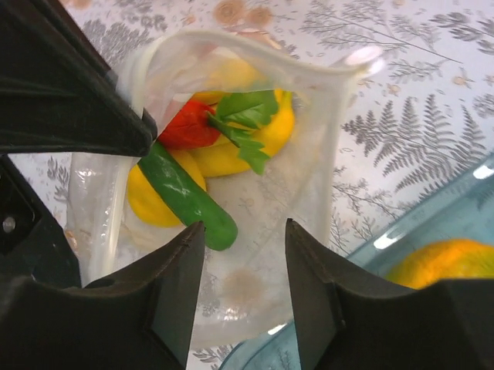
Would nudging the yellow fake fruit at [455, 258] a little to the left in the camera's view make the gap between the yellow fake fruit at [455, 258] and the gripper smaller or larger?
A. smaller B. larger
A
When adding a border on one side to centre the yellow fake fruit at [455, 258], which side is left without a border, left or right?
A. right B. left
B
